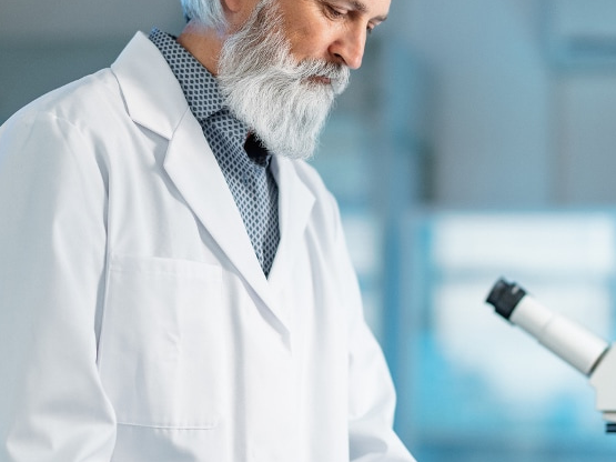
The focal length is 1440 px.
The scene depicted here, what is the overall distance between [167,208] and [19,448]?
1.02 ft

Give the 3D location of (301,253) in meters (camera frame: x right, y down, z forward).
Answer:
(-0.01, 0.03, 1.62)

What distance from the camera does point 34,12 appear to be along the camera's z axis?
5447 millimetres

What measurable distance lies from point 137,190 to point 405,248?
3.23 meters

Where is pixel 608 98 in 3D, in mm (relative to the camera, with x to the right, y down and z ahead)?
(1040, -458, 4949)

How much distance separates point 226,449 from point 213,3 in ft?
1.64

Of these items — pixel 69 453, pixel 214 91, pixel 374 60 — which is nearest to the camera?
pixel 69 453

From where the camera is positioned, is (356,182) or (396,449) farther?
(356,182)

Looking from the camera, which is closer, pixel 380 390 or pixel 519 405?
pixel 380 390

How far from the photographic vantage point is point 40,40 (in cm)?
486

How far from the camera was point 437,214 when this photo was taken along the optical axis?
15.2 feet

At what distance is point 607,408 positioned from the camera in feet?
4.64

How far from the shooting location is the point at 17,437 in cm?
127

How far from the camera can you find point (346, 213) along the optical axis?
15.0 feet

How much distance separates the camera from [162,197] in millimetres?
1463

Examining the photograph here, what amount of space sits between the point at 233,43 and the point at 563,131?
3.55m

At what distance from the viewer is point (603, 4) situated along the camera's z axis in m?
4.84

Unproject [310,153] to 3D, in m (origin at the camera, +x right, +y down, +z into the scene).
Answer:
(0.00, -0.09, 1.68)

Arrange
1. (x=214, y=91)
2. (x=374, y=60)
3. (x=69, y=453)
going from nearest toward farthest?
(x=69, y=453) < (x=214, y=91) < (x=374, y=60)

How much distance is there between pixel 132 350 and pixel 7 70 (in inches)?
144

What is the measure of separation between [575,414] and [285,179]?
309 cm

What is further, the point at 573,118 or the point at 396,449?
the point at 573,118

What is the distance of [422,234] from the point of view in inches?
185
